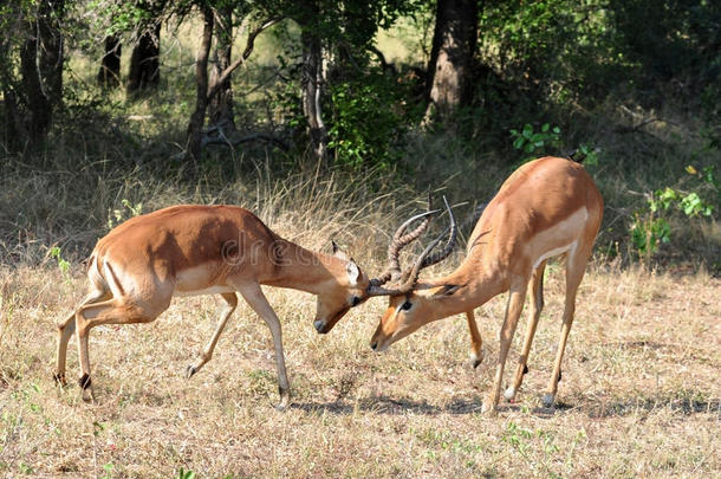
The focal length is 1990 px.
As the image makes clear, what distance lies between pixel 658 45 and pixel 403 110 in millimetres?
8319

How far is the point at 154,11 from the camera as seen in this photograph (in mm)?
18250

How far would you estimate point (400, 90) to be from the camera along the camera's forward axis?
827 inches

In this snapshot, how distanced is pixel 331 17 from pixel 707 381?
20.3ft

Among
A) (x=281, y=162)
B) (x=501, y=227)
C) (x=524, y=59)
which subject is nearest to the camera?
(x=501, y=227)

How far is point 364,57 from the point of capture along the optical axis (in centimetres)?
1916

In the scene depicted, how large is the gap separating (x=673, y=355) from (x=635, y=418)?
2.77 m

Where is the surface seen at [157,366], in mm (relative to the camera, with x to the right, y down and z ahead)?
(-1266, 790, 12414)

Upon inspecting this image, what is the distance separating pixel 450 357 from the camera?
1341cm

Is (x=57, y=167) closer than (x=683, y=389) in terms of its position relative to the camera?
No

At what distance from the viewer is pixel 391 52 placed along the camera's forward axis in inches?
1282

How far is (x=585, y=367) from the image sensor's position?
44.5 feet

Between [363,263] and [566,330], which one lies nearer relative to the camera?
[566,330]

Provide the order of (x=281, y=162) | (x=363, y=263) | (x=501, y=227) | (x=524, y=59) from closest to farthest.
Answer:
(x=501, y=227) → (x=363, y=263) → (x=281, y=162) → (x=524, y=59)

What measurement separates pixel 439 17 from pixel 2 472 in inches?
610

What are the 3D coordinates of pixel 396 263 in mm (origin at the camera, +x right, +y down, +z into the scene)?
(210, 138, 11578)

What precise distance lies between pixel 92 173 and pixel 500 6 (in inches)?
277

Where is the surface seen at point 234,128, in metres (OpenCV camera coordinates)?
(-1.35, -1.19, 21.31)

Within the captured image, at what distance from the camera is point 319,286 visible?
39.1 feet

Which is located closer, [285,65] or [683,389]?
[683,389]

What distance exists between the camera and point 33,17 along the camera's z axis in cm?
1716

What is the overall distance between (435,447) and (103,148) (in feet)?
32.6

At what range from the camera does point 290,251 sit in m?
11.9
